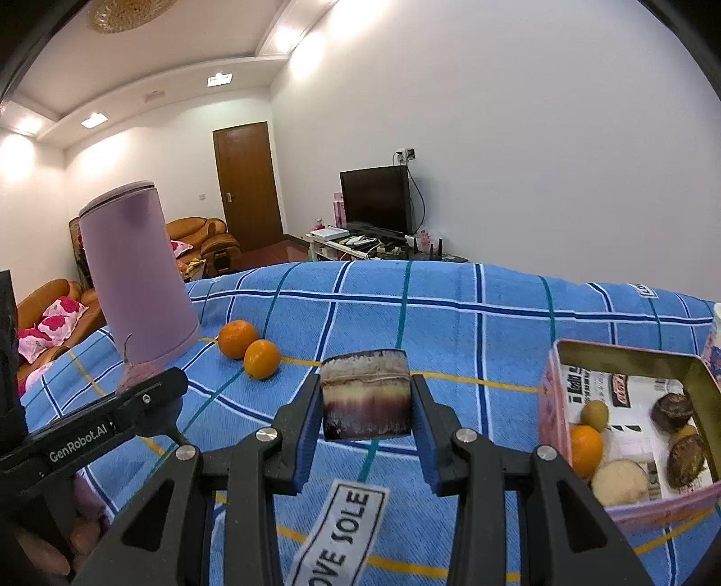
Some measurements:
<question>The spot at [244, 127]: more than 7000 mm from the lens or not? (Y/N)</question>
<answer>N.</answer>
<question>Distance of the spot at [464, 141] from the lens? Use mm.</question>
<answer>Maybe 1204 mm.</answer>
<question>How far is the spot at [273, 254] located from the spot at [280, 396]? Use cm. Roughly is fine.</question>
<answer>They're about 389 cm apart.</answer>
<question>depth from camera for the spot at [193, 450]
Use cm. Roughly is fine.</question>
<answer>Roughly 6 cm from the viewpoint.</answer>
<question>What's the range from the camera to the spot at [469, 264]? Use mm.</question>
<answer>About 293 mm.</answer>
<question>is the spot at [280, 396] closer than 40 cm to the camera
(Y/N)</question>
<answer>Y.</answer>
